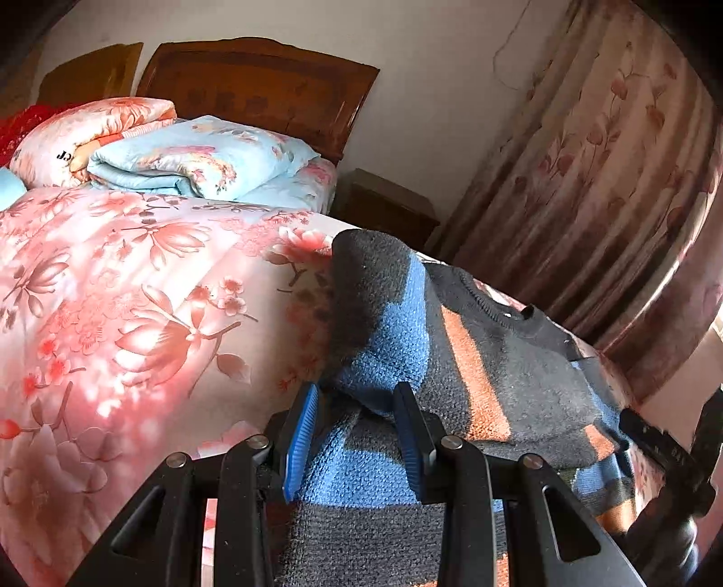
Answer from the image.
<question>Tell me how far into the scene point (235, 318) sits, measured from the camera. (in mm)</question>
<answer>Approximately 163 mm</answer>
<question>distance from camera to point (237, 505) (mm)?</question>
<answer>Approximately 51 mm</answer>
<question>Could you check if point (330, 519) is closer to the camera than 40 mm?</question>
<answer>No</answer>
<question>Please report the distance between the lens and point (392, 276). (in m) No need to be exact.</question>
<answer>Approximately 0.17 m</answer>
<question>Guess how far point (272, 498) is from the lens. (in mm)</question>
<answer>Approximately 62 mm</answer>
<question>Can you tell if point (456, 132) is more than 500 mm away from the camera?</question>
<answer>Yes</answer>
